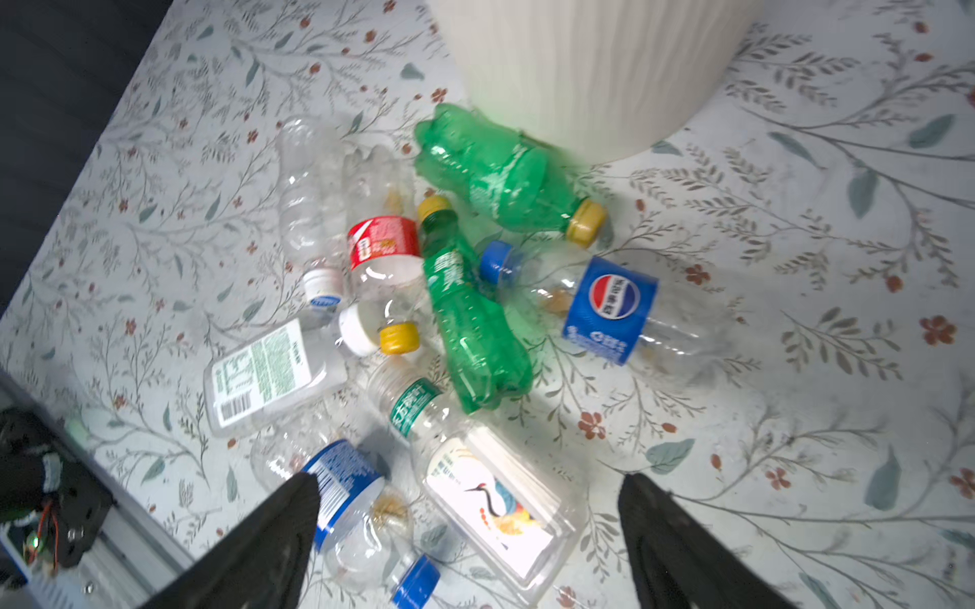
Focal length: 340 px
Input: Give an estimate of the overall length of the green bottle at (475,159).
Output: Maybe 158 mm.
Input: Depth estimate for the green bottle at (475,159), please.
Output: The depth is 249 mm.
